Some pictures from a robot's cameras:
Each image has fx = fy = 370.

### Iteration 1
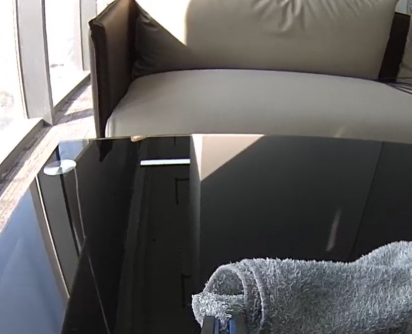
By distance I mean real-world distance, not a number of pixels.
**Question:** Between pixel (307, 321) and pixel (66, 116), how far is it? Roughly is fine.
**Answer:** 2287 millimetres.

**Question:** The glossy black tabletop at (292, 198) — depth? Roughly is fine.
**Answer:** 340 millimetres.

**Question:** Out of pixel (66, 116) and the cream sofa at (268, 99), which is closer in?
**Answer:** The cream sofa at (268, 99).


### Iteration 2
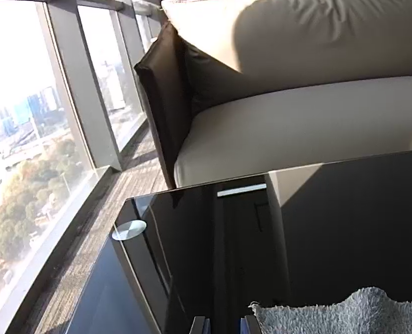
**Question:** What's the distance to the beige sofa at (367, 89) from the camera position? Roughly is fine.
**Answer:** 942 millimetres.

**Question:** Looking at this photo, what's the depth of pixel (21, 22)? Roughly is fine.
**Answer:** 1607 millimetres.

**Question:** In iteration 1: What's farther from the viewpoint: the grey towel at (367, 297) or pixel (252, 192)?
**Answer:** Pixel (252, 192).

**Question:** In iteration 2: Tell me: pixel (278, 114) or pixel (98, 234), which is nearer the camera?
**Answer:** Pixel (278, 114).

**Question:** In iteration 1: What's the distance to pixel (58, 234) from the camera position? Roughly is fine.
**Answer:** 286 millimetres.

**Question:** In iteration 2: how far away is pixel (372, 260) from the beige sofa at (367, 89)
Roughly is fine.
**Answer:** 815 millimetres.

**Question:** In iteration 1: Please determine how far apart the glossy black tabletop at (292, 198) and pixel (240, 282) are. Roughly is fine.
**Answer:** 189 millimetres.

